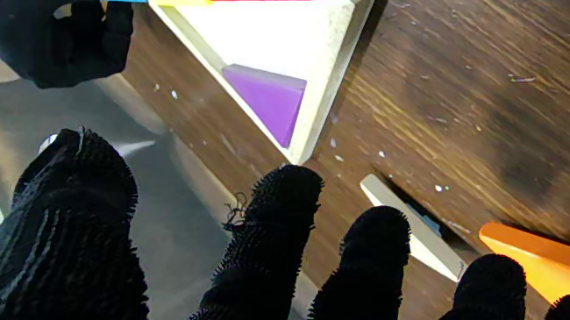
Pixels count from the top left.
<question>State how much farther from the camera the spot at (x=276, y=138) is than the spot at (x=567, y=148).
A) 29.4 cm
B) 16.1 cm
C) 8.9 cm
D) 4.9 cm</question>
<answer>B) 16.1 cm</answer>
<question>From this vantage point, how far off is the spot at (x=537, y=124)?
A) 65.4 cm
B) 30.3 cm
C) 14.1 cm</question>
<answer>C) 14.1 cm</answer>
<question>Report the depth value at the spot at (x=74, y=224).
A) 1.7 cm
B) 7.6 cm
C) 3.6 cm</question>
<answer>B) 7.6 cm</answer>
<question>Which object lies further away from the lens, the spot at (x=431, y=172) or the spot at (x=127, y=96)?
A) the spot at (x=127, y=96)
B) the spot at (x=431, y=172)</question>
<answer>A) the spot at (x=127, y=96)</answer>
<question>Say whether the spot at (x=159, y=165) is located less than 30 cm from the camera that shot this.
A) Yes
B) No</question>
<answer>B) No</answer>
